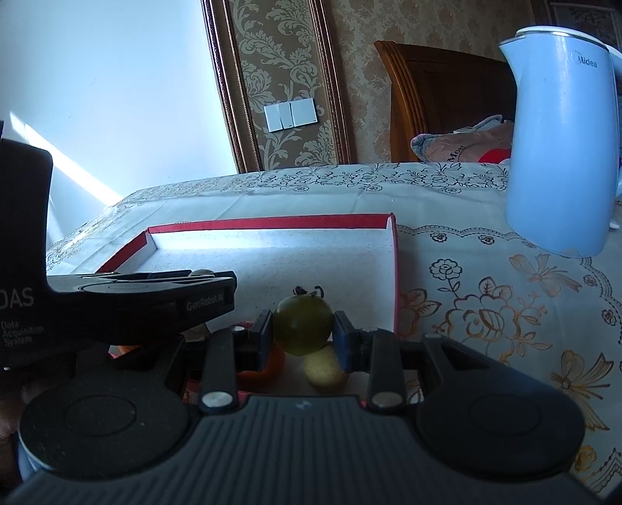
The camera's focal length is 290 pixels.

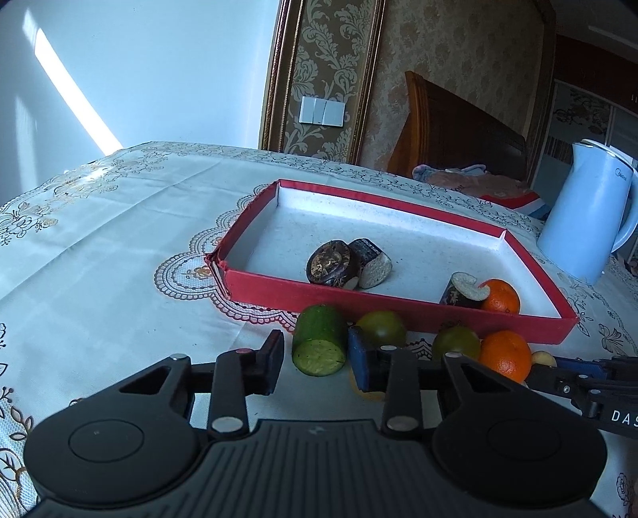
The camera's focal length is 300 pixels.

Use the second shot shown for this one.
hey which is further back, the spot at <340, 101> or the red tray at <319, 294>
the spot at <340, 101>

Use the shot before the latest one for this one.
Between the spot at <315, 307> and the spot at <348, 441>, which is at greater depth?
the spot at <315, 307>

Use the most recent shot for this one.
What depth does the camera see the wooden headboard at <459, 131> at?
50.5 inches

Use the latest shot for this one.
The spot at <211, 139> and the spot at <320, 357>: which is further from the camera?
the spot at <211, 139>

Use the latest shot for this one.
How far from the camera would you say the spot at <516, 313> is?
7.5 inches

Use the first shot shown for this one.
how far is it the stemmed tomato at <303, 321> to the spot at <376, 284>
4.8 inches

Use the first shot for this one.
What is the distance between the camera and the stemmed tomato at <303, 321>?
5.1 inches

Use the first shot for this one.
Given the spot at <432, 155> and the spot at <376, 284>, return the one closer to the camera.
the spot at <376, 284>

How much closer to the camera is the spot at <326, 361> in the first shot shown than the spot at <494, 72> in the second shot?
49.3 inches

